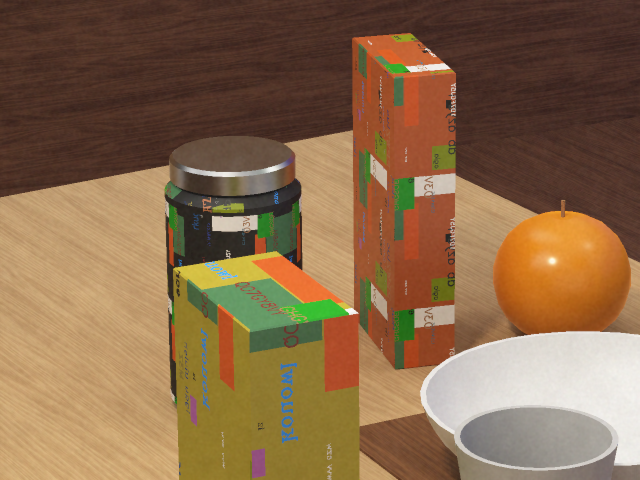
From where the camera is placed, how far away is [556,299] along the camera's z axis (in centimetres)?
169.4

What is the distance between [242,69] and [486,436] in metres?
3.324

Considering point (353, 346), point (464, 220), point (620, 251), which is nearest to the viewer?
point (353, 346)

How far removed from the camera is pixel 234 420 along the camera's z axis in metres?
1.333

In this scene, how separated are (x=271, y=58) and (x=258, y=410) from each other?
3.455 m

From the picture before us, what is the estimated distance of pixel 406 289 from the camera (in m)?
1.680

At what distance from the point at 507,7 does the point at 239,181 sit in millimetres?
3388

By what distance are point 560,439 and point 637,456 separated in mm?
133

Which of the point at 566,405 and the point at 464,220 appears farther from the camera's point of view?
the point at 464,220

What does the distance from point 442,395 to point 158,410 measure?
0.177 meters

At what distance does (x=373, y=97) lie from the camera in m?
1.683

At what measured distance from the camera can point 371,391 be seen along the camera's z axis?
1665 millimetres

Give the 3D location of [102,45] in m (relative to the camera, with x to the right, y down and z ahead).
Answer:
(-0.349, -0.312, 4.605)

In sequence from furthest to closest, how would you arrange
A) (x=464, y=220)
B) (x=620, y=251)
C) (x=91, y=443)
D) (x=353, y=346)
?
1. (x=464, y=220)
2. (x=620, y=251)
3. (x=91, y=443)
4. (x=353, y=346)

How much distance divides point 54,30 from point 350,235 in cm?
269.5

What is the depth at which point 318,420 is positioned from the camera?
1.329 metres

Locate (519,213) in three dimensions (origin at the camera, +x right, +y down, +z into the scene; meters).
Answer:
(0.136, -0.018, 1.961)

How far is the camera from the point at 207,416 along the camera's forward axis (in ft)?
4.481

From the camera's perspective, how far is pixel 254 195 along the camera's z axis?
157.8cm

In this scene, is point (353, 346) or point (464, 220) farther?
point (464, 220)

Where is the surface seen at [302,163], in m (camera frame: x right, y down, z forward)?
(-0.013, -0.055, 2.071)

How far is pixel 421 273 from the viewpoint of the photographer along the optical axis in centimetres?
168.0

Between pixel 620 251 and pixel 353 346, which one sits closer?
pixel 353 346
